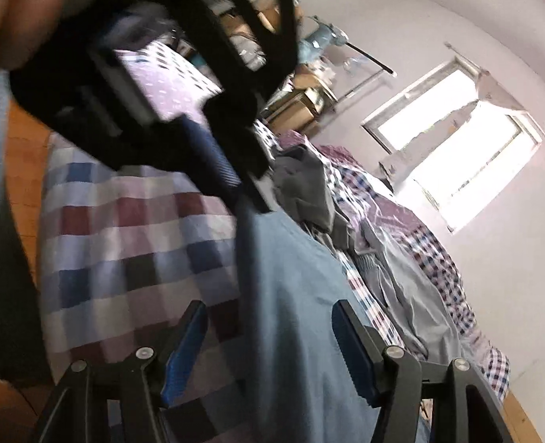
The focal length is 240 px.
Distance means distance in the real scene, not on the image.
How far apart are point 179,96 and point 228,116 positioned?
0.274 metres

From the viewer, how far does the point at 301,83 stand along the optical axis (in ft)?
4.406

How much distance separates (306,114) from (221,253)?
1509 millimetres

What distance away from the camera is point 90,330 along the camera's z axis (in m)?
0.094

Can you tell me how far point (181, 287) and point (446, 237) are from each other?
1519mm

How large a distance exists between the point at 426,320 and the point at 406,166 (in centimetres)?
90.7

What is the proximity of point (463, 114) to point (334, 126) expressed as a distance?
94.5 centimetres

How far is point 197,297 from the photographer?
0.453 feet

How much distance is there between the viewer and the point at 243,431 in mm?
91

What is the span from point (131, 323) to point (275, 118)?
61.44 inches

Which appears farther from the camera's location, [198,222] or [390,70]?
[390,70]

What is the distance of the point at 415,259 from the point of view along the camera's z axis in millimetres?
834

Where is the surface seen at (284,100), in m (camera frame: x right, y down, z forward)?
(0.078, -0.774, 1.426)

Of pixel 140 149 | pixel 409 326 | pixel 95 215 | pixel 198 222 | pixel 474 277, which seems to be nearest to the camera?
pixel 140 149

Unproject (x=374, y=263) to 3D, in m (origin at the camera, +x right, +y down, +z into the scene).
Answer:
(0.298, 0.119, 0.665)

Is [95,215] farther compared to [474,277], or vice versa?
[474,277]

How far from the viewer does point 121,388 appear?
0.159 ft

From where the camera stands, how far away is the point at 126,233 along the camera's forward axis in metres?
0.141

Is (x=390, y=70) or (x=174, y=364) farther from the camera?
(x=390, y=70)

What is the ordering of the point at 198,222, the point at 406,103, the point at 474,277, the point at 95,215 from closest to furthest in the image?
the point at 95,215 < the point at 198,222 < the point at 474,277 < the point at 406,103

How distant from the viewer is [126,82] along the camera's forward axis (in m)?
0.074

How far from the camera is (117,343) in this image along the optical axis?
0.321 feet

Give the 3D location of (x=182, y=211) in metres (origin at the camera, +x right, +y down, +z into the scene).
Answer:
(-0.067, -0.008, 0.175)
